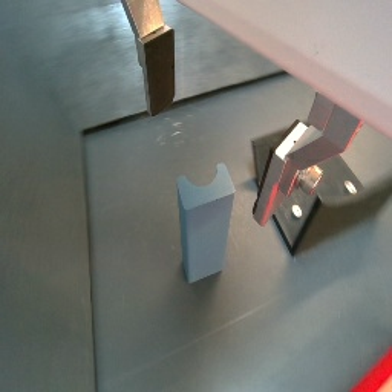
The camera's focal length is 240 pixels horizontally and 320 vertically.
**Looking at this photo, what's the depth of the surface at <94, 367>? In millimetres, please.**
203 mm

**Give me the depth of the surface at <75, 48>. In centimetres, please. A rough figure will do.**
33 cm

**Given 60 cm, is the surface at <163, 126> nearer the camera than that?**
Yes

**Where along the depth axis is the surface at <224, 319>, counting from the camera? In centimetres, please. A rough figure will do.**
23 cm

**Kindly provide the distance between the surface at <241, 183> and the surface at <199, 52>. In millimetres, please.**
172 mm

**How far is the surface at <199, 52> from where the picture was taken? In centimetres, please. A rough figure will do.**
36 cm

